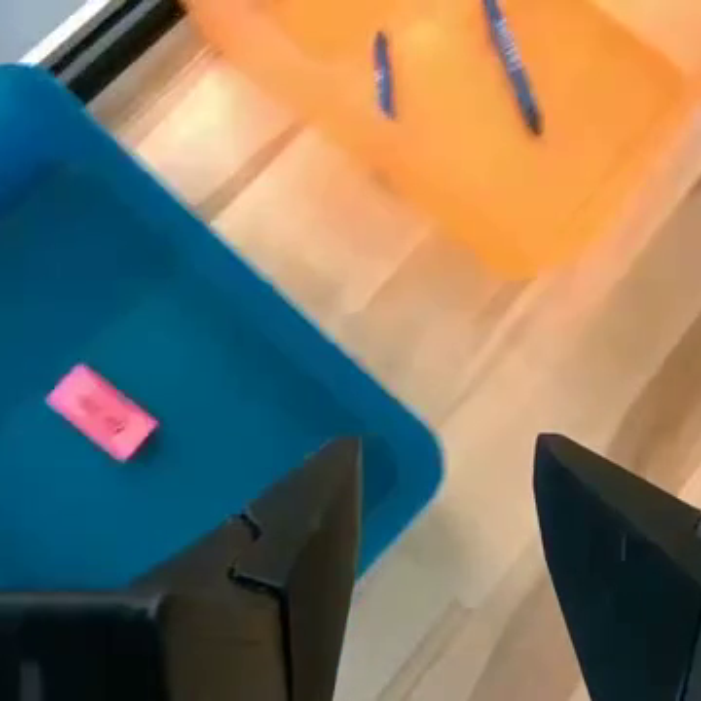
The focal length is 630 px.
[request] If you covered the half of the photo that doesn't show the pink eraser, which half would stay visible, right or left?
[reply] Left.
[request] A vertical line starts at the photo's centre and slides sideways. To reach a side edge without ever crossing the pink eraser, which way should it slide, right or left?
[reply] Right.
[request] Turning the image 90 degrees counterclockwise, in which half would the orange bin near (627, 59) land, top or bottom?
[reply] Top.
